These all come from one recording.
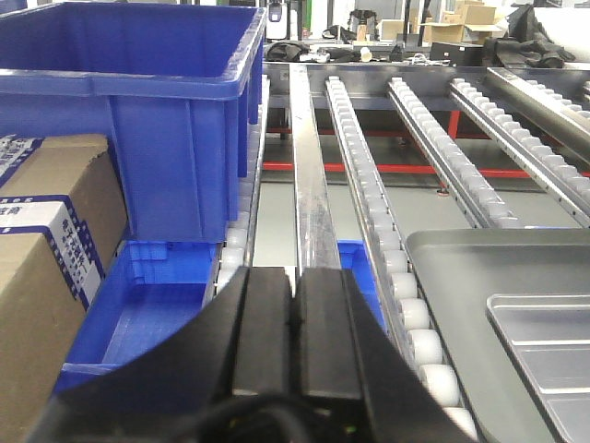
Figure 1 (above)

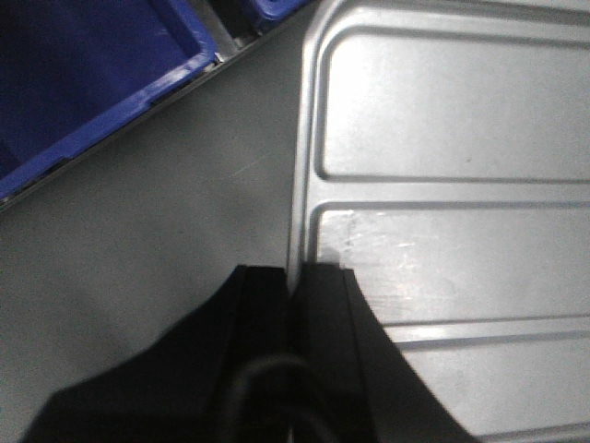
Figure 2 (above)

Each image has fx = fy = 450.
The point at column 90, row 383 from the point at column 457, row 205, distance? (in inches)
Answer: ~4 in
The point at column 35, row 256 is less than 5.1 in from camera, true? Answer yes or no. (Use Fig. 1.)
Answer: no
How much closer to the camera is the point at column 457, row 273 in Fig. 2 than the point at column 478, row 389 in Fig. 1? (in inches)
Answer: 7 in
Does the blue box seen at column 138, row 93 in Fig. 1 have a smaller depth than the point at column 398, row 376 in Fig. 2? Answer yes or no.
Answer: no
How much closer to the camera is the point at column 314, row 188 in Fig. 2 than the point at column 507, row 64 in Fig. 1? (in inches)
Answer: 37 in
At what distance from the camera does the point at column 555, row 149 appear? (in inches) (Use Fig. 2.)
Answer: ~5 in
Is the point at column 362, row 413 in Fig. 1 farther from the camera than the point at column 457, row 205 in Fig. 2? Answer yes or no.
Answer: no
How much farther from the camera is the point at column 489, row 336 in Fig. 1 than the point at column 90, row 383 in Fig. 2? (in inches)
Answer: 12 in
